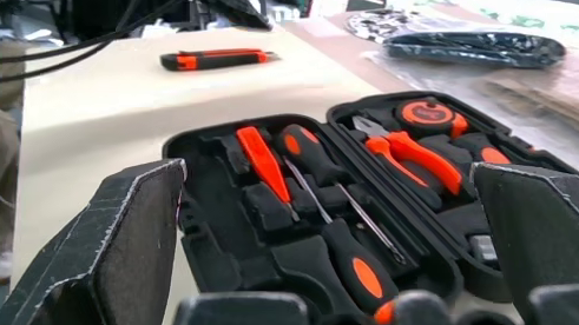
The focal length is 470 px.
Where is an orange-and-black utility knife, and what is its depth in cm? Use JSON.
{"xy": [216, 59], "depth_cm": 62.3}
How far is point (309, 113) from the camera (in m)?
0.50
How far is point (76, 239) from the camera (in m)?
0.06
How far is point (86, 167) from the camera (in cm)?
40.2
